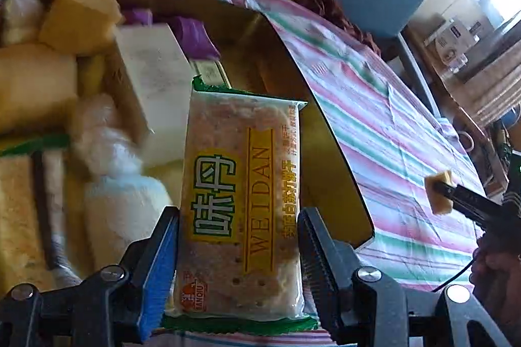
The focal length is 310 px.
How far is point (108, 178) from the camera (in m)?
0.17
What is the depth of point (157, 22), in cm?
29.0
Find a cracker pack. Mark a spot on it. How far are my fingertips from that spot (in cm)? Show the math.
Where the fingertips would meet: at (238, 212), depth ≈ 13.1 cm
Cracker pack: at (241, 208), depth ≈ 10.9 cm
Forward = object depth - fingertip depth = 10.9 - 13.1 = -2.2 cm
Right of the fingertips ≈ 0.1 cm
Down from the fingertips ≈ -0.7 cm
Straight-line distance = √(forward² + right² + down²) = √((-2.2)² + 0.1² + (-0.7)²) = 2.3 cm
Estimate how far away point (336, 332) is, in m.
0.06
